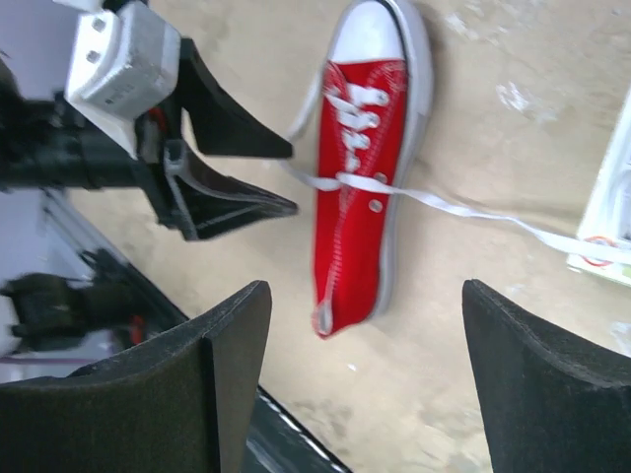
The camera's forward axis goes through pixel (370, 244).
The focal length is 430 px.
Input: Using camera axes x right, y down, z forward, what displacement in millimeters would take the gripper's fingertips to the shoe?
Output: [7, -125, 143]
